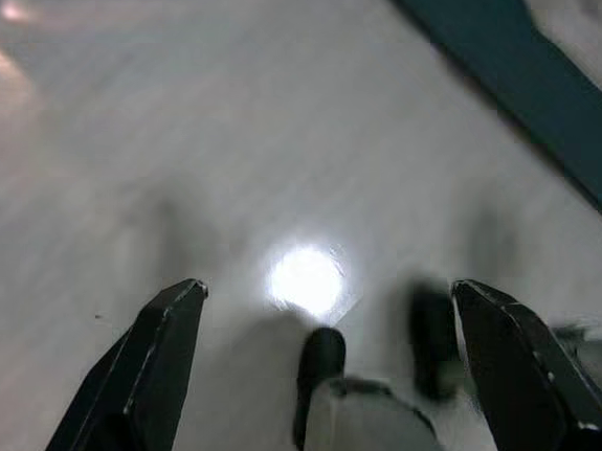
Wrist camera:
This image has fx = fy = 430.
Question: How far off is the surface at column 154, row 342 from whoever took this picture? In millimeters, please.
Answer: 78 millimeters

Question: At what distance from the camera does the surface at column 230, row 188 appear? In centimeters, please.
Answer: 59.8 centimeters

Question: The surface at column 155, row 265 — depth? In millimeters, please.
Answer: 602 millimeters

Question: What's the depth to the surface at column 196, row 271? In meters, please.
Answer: 0.609 meters

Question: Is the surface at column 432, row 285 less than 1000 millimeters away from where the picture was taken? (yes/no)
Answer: Yes

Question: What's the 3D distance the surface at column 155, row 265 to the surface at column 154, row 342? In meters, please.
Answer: 0.555 meters

